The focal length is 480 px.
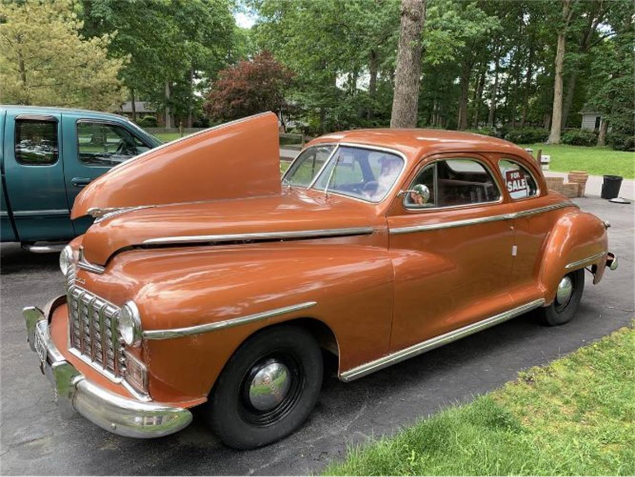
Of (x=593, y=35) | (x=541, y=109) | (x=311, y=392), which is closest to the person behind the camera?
(x=311, y=392)

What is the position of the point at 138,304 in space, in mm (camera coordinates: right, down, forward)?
(-891, 326, 2359)

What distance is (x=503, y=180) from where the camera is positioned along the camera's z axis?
432cm

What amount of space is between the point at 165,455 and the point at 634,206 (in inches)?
539

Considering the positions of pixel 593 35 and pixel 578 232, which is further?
pixel 593 35

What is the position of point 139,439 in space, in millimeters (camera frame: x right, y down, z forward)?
(-1103, 1245, 2947)

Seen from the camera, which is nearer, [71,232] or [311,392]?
[311,392]

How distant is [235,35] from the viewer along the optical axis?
36.4 metres

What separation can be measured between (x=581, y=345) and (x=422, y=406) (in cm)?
207

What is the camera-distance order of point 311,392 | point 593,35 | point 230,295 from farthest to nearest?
1. point 593,35
2. point 311,392
3. point 230,295

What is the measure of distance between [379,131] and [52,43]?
1016 cm

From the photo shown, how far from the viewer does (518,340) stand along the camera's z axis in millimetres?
4566

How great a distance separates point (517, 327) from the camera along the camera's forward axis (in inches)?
193

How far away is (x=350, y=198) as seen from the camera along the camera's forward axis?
362 cm

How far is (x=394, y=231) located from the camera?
11.1 ft

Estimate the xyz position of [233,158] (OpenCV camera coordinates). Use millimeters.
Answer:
(-619, -593, 3516)

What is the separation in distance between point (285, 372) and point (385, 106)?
2660 centimetres

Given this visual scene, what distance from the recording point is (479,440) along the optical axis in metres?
2.73

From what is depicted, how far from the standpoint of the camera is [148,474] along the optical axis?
2.61 m

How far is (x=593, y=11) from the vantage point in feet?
103

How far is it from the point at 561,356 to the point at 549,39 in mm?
41263

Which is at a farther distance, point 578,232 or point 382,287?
point 578,232

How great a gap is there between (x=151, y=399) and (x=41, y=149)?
4817 mm
